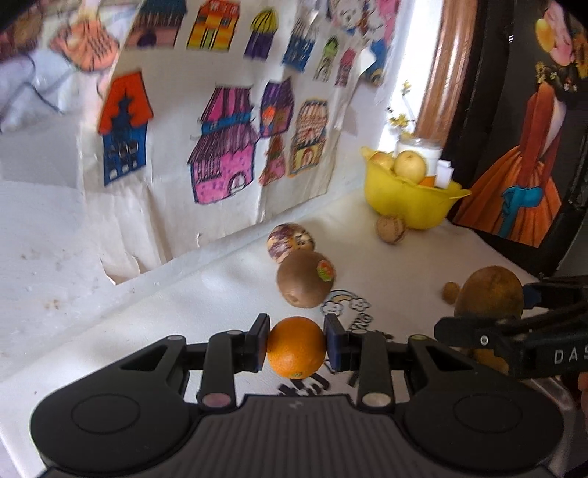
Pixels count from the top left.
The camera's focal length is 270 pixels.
range to the kiwi at (305, 278) (centimetres): 24.6
the kiwi at (305, 278) width (real) (centimetres): 5.3
real distance the orange at (297, 344) to the yellow bowl at (423, 206) (centimetres): 37.7
the yellow bowl/the orange at (297, 344) farther from lens: yellow bowl
